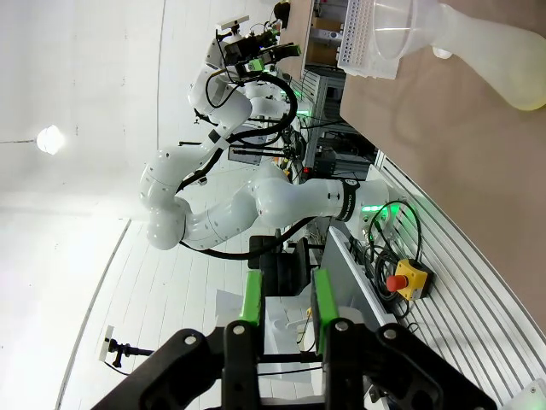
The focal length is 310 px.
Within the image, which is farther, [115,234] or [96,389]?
[115,234]

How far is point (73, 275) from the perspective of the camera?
8.403 ft

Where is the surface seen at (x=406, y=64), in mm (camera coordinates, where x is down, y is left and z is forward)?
(-302, -278, 568)

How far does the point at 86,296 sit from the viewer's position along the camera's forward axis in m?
2.396

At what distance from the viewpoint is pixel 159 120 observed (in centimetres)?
430.7

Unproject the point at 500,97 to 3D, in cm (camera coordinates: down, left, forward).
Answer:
(-15.0, -30.9, 32.6)

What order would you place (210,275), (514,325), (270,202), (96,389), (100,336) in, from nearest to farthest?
1. (514,325)
2. (270,202)
3. (96,389)
4. (100,336)
5. (210,275)

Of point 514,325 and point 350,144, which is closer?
point 514,325

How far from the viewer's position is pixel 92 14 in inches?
128.75

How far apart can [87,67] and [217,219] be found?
4.314 m

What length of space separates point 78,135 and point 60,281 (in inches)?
101.57

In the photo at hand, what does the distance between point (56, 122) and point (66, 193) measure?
119.9 centimetres

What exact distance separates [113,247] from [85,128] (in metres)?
2.227

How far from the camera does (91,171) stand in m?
4.294

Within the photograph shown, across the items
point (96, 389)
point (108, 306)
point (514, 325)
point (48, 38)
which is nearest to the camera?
point (514, 325)

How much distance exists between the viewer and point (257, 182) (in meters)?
0.850

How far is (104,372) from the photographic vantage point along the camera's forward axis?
1863 mm

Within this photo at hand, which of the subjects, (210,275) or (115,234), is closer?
(210,275)

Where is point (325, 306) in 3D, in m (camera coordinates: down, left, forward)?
(0.038, -0.019, 0.114)

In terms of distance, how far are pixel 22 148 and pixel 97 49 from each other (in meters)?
2.007

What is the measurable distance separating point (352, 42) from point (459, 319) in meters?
0.728

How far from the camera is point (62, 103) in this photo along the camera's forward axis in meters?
3.715

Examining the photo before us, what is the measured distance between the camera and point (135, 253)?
118.18 inches
